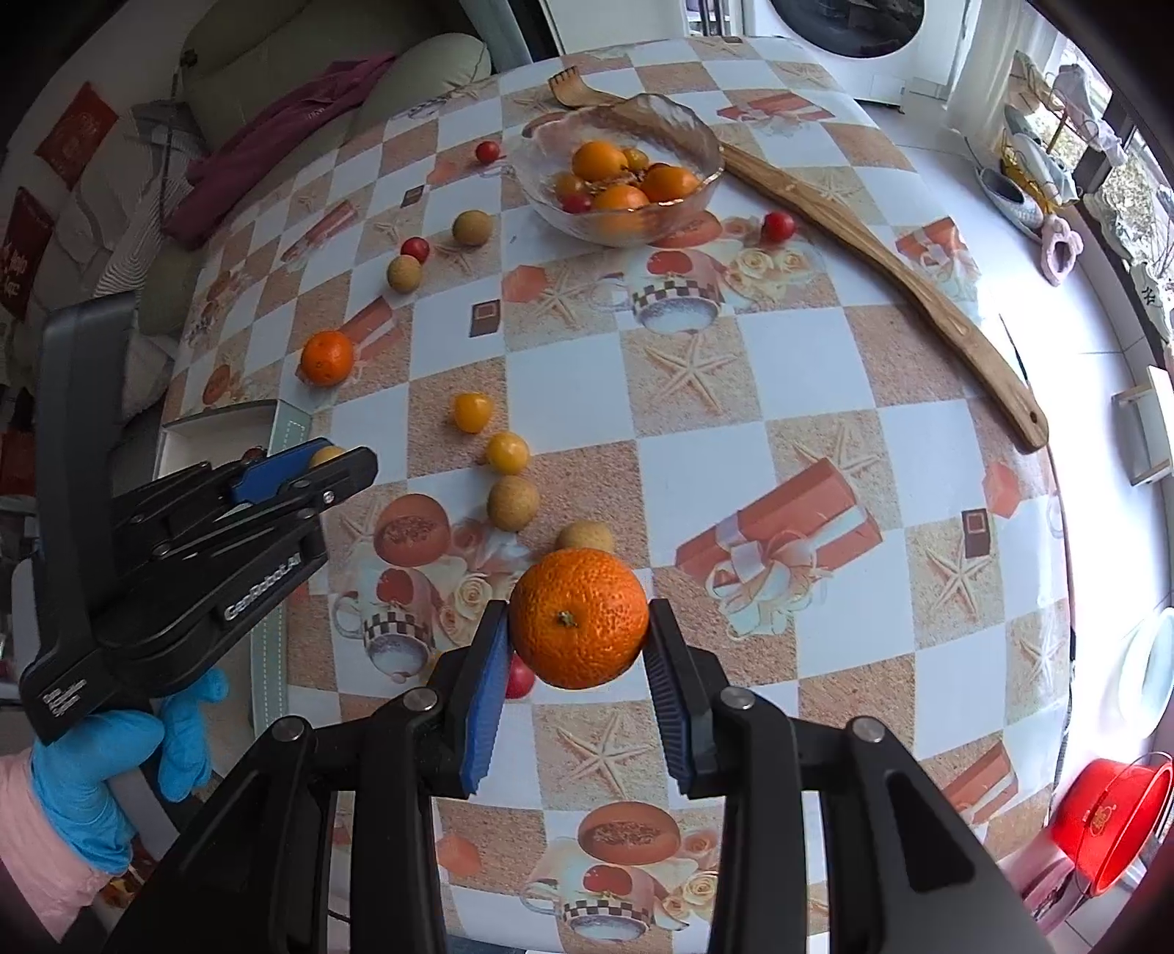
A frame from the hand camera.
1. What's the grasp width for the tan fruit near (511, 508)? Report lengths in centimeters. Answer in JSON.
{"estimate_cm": 2.4}
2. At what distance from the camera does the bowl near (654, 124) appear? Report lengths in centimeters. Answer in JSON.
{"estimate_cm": 23.1}
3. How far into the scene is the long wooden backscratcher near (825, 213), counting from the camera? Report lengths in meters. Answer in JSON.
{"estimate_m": 0.209}
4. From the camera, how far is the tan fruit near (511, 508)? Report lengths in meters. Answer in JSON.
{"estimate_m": 0.210}
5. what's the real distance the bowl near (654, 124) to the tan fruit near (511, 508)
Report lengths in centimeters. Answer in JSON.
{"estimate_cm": 28.0}
